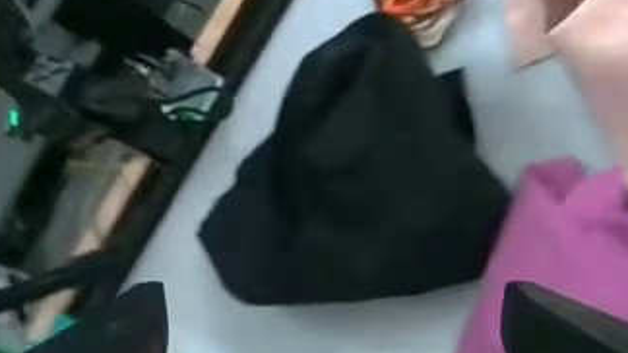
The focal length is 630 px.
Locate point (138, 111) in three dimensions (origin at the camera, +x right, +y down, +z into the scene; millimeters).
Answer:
(-175, -64, 623)

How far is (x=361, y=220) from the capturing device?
0.327 m

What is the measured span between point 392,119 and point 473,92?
3.79 inches

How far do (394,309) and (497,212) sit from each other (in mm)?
92

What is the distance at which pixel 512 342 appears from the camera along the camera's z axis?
10.3cm

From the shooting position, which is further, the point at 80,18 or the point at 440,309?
the point at 80,18

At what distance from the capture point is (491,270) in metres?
0.310

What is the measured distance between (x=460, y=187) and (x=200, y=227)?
0.289 m

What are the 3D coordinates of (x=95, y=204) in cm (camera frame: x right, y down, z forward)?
(-29.3, 3.8, 83.0)

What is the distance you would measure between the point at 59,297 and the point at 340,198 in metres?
0.465

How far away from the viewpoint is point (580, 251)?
0.270 metres

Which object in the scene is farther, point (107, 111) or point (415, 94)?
point (107, 111)

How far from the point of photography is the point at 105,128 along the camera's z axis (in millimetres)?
616

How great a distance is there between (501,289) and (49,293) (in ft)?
1.611

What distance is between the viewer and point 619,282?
0.829 feet

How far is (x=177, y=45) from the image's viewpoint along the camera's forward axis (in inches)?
39.53

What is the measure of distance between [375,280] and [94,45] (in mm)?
759

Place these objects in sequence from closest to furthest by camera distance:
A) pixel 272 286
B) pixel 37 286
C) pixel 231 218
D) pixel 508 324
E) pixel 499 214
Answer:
pixel 508 324
pixel 499 214
pixel 272 286
pixel 231 218
pixel 37 286

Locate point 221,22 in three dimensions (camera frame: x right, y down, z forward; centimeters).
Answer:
(-11.0, -18.2, 75.0)

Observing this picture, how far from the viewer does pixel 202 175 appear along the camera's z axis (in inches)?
25.11

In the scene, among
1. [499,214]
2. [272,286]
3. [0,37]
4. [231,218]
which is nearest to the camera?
[499,214]

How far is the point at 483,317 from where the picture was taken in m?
0.298
